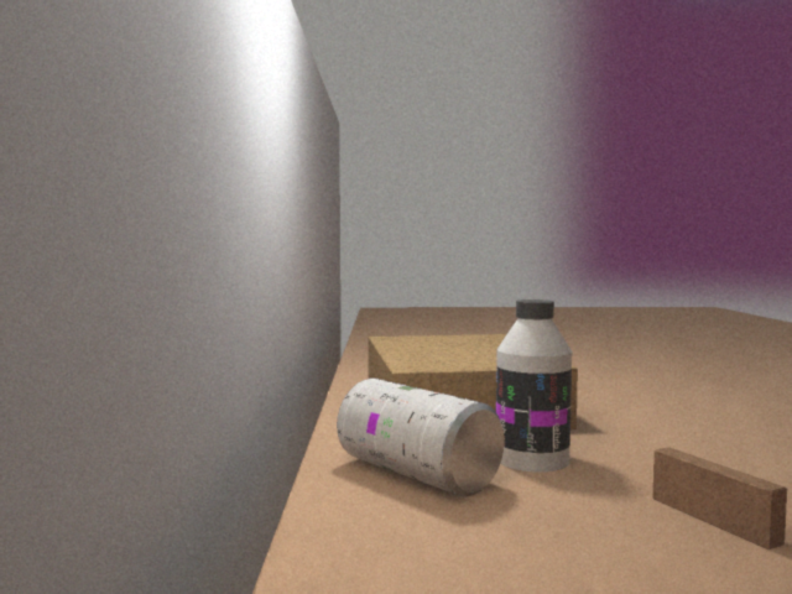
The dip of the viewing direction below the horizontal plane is 5 deg.
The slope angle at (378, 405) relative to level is 47 deg.
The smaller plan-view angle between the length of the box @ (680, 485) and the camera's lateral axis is 64 deg.
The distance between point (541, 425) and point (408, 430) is 112 mm.
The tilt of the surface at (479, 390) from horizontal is 90 deg.
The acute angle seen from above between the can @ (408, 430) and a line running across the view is 47 deg.
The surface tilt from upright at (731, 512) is 0 deg.
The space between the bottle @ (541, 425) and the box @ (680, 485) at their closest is 78 mm.
